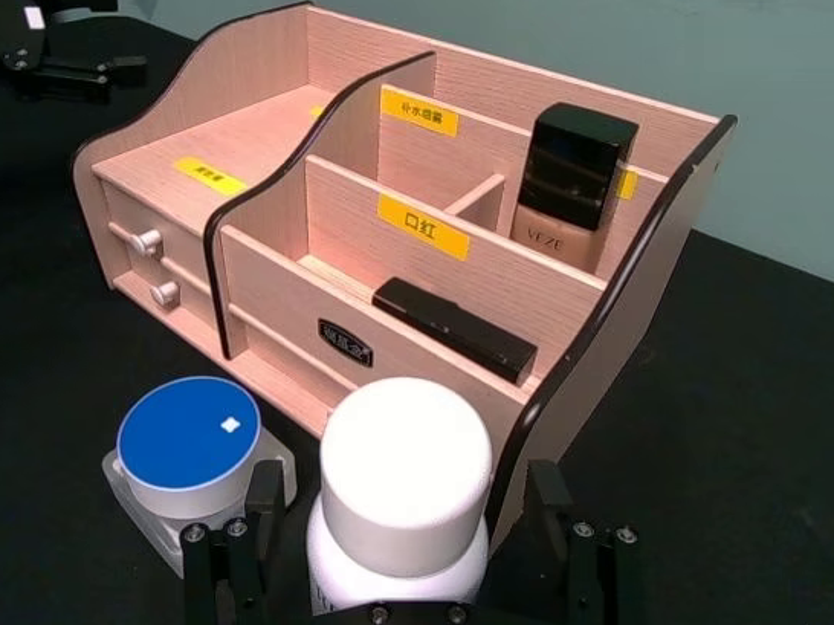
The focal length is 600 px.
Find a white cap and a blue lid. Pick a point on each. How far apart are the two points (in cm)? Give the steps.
White cap: pixel (404, 445), depth ≈ 12.3 cm
Blue lid: pixel (190, 431), depth ≈ 22.8 cm
Difference in the image plane ≈ 8.0 cm
Depth difference = 22.8 - 12.3 = 10.5 cm
Distance = √(difference in the image plane² + depth difference²) = √(8.0² + 10.5²) = 13.2 cm
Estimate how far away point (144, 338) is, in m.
0.343
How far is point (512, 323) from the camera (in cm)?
26.2
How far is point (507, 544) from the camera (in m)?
0.258
